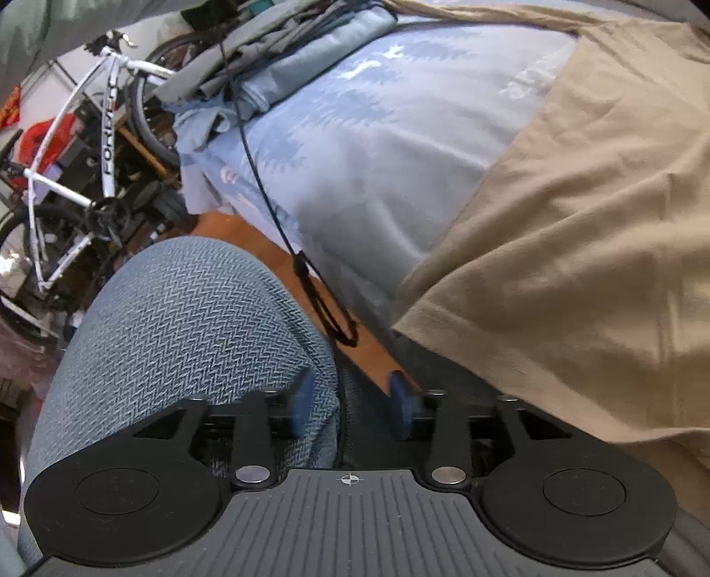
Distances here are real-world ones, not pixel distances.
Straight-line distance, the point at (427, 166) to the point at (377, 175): 2 inches.
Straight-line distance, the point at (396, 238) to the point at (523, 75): 10 inches.
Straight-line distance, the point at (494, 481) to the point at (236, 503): 2 inches.
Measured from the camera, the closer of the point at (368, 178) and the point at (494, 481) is the point at (494, 481).
